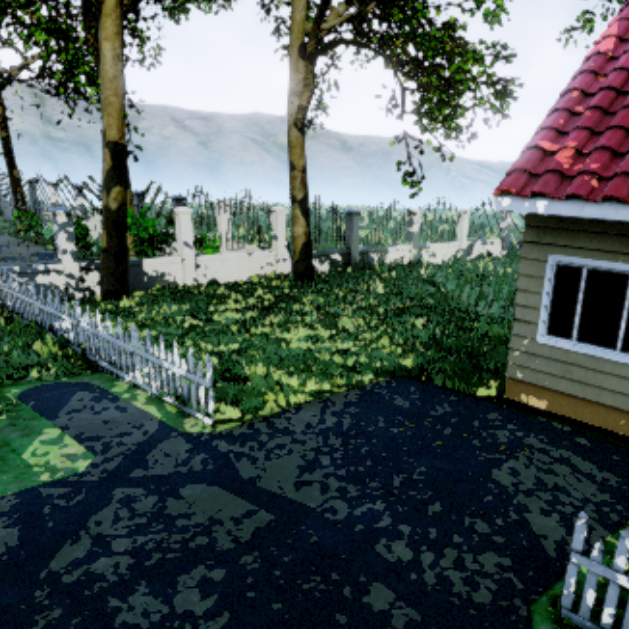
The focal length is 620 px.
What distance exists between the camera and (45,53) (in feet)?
65.2

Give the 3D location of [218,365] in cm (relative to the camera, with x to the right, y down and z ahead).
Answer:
(-165, 98, 1127)

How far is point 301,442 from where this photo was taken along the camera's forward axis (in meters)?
8.66

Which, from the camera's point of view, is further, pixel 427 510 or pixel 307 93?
pixel 307 93

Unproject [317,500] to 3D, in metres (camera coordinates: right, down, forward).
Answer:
(0.04, 2.22, 7.09)

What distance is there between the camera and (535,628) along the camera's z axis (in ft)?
15.7

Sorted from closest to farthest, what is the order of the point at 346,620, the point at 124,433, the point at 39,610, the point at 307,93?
the point at 346,620 → the point at 39,610 → the point at 124,433 → the point at 307,93

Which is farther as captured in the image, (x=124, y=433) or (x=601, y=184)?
(x=124, y=433)

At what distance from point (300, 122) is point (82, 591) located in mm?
15085

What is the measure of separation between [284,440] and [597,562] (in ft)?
16.4

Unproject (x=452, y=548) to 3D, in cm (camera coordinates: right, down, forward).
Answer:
(143, 244, 599)

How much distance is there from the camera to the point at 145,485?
757cm

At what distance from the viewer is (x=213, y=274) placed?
20.1m

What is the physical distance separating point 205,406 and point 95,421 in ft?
5.52

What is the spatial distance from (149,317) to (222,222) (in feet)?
29.8

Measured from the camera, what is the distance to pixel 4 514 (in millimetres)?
7033

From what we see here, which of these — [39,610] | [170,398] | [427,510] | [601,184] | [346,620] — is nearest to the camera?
[346,620]

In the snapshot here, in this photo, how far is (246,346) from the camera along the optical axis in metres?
12.6

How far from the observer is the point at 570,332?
943 centimetres

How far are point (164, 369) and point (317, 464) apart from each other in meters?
3.41

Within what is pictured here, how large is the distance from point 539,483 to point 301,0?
14.7 m

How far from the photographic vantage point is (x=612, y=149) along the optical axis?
879 cm

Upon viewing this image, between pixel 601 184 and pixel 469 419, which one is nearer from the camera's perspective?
pixel 601 184
